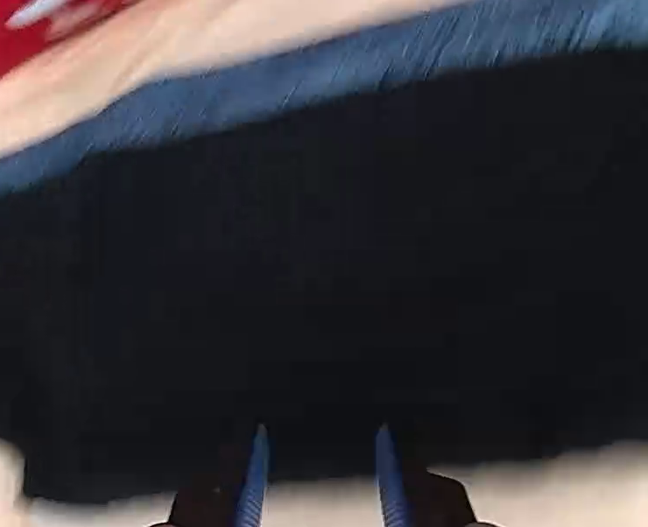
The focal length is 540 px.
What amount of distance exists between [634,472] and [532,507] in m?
0.03

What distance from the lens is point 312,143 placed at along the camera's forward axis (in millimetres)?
197

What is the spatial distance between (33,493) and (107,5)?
0.959 feet

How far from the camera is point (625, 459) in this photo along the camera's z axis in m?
0.12

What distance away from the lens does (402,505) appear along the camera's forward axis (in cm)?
8.6

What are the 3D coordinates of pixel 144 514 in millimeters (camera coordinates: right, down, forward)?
(-72, 99, 192)

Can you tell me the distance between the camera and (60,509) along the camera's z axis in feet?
0.71

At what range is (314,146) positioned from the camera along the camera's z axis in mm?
197

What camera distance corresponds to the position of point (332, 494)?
0.16 meters

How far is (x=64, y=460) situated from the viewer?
0.22 metres

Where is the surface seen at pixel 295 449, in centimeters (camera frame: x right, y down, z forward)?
(-0.9, 6.0, 16.8)

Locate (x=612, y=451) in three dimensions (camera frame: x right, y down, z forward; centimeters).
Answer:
(7.6, 4.8, 12.1)

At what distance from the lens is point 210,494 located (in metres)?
0.09

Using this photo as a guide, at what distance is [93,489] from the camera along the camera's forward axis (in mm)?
209
